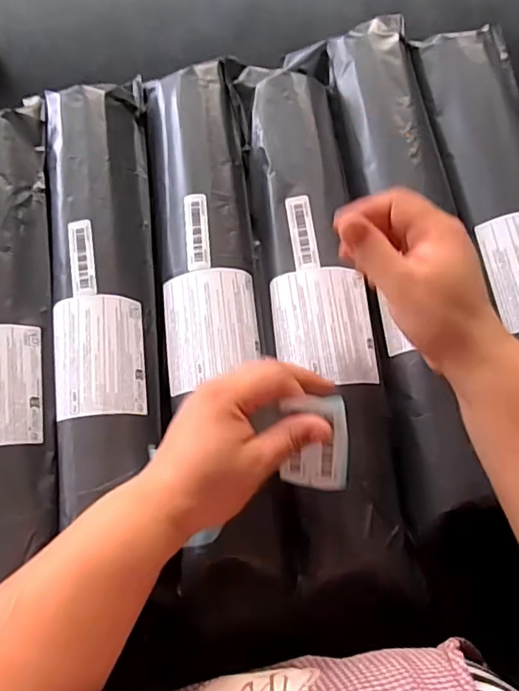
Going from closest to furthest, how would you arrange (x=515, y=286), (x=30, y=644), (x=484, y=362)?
(x=30, y=644)
(x=484, y=362)
(x=515, y=286)

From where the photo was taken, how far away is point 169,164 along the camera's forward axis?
49.6 cm

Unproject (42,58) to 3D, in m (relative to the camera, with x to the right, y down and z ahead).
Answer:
(-0.242, -0.320, 0.612)

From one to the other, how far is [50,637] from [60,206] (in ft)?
1.141

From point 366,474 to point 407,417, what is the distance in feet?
0.206

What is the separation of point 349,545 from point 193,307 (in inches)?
8.69

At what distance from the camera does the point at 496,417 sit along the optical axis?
1.119 feet

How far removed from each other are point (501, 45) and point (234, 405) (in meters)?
0.472

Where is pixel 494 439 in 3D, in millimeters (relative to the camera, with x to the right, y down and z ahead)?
(149, 60, 347)

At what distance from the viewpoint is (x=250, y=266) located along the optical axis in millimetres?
486

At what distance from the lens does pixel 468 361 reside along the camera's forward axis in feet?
1.109

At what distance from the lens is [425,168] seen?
1.597 ft

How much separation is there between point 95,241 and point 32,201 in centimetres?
8.9

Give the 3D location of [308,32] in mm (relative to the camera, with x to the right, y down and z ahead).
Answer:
(55, -350, 615)

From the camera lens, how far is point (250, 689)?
0.330 meters

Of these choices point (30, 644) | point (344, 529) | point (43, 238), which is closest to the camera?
point (30, 644)

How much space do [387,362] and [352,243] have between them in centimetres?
14.8

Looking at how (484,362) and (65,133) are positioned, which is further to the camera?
(65,133)

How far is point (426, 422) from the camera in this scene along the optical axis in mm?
431

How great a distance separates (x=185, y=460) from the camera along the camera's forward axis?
0.330 metres

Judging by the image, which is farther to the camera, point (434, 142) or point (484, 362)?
point (434, 142)

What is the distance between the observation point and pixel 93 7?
2.028 ft

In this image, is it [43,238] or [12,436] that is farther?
[43,238]
